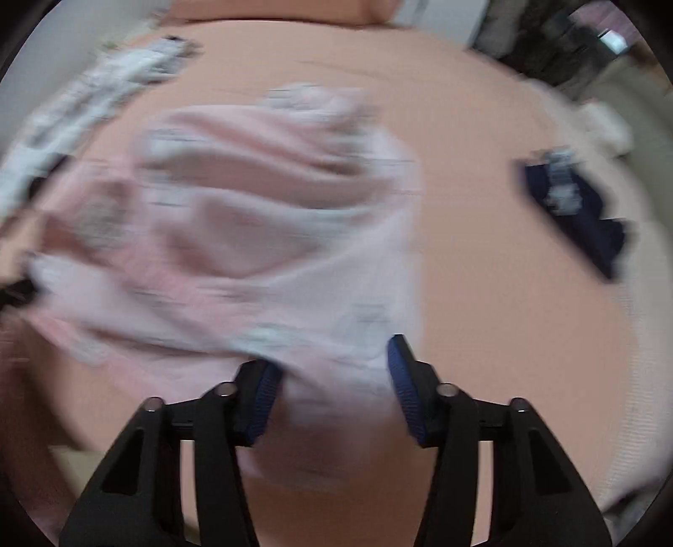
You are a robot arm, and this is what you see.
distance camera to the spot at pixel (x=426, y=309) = 14.8cm.
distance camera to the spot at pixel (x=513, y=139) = 28.9cm.
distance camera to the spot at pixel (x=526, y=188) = 23.2cm.
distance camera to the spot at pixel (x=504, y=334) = 14.8cm.
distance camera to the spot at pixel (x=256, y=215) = 12.4cm.
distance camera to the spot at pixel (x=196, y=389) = 10.3cm.
